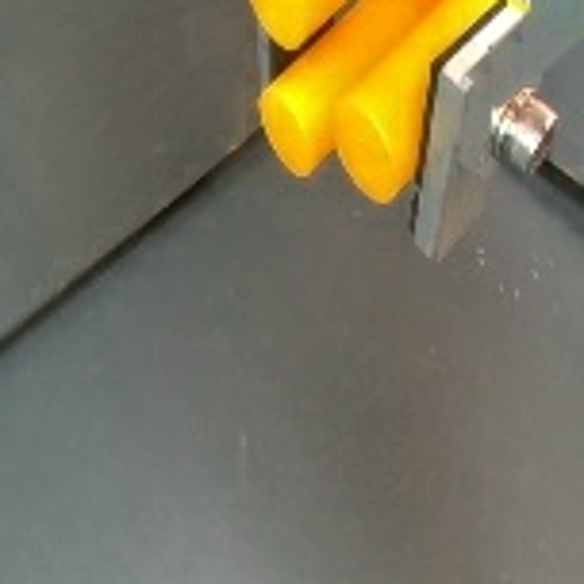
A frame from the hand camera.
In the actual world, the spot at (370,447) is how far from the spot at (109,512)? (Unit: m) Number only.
0.10
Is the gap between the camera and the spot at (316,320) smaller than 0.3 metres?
yep
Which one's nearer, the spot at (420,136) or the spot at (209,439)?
spot at (420,136)
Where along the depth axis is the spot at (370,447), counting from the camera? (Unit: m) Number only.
0.23
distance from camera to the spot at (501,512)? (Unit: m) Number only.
0.22
